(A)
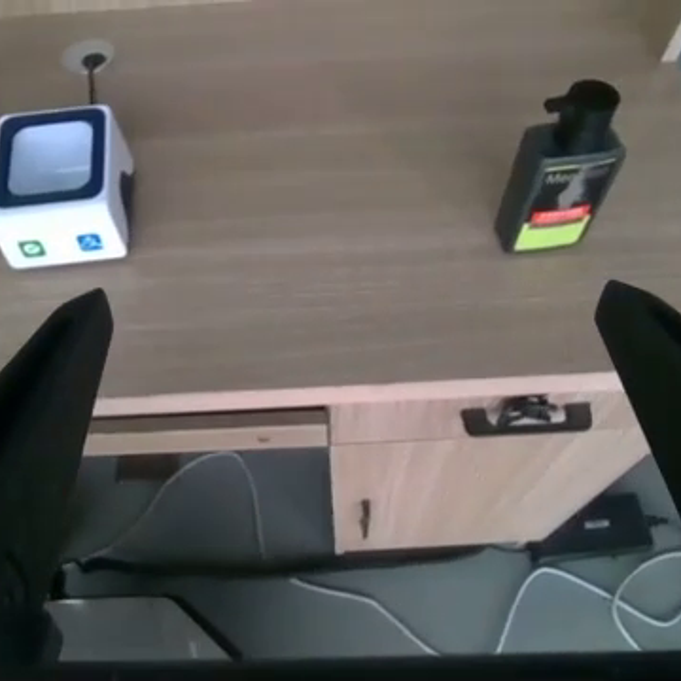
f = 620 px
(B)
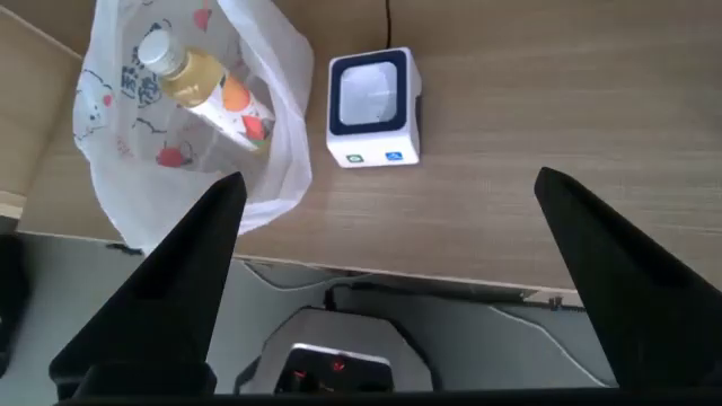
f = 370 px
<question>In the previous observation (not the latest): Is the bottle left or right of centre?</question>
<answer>right</answer>
